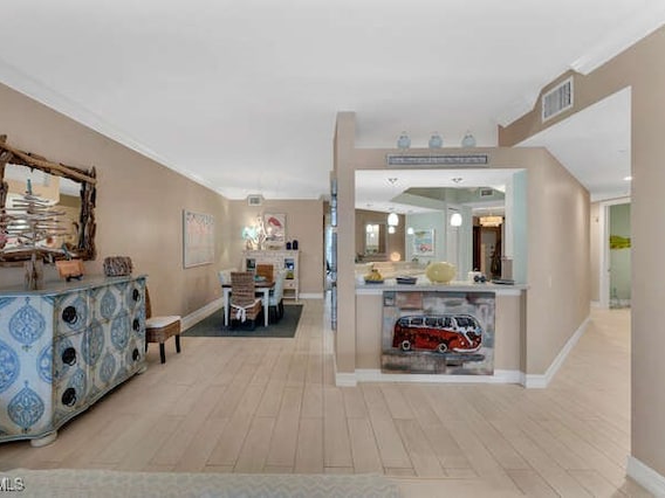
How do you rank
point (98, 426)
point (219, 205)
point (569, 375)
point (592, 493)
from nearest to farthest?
point (592, 493), point (98, 426), point (569, 375), point (219, 205)

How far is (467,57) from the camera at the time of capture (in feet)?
7.86

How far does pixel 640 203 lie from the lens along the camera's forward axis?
6.71 ft

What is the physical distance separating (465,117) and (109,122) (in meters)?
3.73

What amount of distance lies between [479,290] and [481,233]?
873cm

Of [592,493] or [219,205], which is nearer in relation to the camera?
[592,493]

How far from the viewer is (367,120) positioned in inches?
141

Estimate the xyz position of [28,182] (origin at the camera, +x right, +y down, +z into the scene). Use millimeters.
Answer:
(-2371, -516, 2493)

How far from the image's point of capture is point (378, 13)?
74.7 inches

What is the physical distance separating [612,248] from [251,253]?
8.16 m

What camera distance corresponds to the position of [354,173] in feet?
10.9

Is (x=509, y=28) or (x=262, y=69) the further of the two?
(x=262, y=69)

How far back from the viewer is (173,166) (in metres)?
5.06

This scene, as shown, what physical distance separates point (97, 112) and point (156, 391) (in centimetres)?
274

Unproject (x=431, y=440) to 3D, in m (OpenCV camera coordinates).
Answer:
(0.69, 1.36, 2.40)

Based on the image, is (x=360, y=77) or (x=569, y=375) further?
(x=569, y=375)

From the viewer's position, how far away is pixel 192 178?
229 inches

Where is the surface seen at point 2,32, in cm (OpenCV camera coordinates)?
(-203, -134, 196)

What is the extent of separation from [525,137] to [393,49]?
5.66ft

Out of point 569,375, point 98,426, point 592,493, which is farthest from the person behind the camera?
point 569,375

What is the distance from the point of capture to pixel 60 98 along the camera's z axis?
2.77 meters

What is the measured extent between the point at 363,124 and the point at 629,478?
11.4 feet

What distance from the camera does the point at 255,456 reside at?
7.04 feet
